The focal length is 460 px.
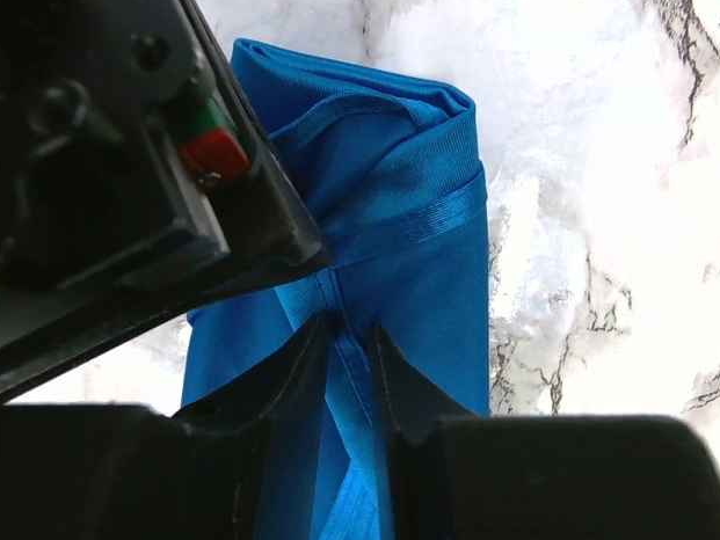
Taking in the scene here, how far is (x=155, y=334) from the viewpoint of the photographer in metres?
0.168

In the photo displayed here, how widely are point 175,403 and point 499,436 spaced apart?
17.0 centimetres

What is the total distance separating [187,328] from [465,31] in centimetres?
13.4

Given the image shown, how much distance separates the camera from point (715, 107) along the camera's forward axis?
12.7 centimetres

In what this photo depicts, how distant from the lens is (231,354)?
15.8cm

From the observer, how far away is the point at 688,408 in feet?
0.507

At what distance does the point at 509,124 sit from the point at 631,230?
5.1 centimetres

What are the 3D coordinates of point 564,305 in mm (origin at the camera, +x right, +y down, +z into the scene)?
(67, 12, 148)

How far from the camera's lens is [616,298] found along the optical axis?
0.478 feet

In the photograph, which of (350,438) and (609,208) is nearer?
(609,208)

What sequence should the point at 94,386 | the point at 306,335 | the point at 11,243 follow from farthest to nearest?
1. the point at 94,386
2. the point at 306,335
3. the point at 11,243

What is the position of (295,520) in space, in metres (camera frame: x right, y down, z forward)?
(-0.012, 0.046, 0.082)

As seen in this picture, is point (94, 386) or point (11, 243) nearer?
point (11, 243)

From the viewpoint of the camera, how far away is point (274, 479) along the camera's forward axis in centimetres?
6.1

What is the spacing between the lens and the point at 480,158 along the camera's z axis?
138 mm

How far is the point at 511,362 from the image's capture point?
15.6cm

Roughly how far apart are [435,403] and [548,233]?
0.084 meters

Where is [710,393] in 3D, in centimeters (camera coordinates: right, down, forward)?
(12.0, 4.2, 15.2)

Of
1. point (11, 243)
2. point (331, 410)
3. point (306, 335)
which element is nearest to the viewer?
point (11, 243)

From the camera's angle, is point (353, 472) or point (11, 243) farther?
point (353, 472)

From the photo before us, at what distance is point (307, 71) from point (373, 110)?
0.022 meters

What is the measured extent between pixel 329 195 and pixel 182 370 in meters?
0.092

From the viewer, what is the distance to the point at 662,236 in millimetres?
139
